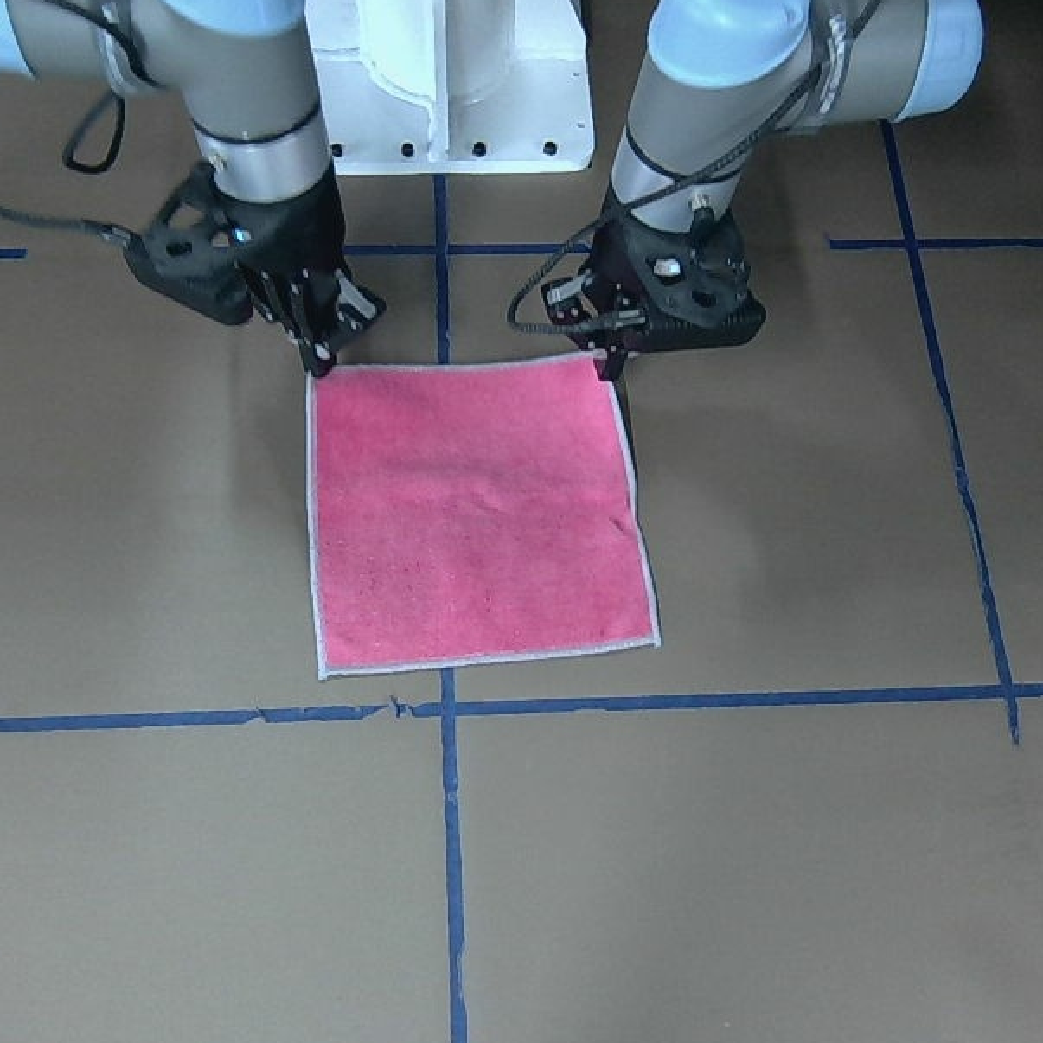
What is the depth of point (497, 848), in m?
0.792
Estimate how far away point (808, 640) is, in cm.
86.7
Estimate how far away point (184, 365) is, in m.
0.935
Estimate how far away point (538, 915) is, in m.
0.779
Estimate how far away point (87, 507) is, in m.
0.882
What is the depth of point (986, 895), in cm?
79.7
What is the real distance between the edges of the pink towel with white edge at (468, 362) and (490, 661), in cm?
24.7
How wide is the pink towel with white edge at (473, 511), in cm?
24.5
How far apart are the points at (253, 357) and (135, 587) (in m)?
0.208
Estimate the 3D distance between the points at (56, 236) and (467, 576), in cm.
45.8
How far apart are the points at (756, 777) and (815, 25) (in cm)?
47.1
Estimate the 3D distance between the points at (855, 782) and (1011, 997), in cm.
16.3
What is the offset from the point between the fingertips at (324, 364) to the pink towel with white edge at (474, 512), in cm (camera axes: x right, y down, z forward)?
10.8, 10.7, 2.5
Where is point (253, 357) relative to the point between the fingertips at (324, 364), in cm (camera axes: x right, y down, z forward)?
-6.8, -1.8, 7.2
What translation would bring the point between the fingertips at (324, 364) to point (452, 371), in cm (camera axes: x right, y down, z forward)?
8.8, -0.8, 7.9
